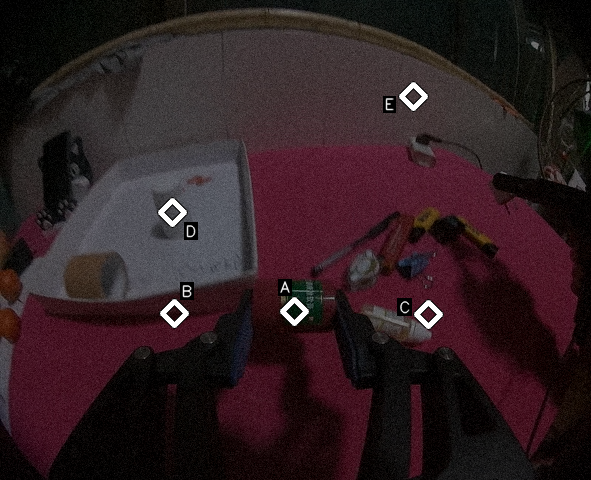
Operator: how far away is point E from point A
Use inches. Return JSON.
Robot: {"result_in": 23.0}
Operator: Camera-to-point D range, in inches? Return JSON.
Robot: {"result_in": 8.1}
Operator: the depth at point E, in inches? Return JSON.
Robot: {"result_in": 16.5}
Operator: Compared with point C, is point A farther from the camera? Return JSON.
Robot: {"result": false}
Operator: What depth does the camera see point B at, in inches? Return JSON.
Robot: {"result_in": 6.4}
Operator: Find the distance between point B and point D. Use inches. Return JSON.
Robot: {"result_in": 4.0}
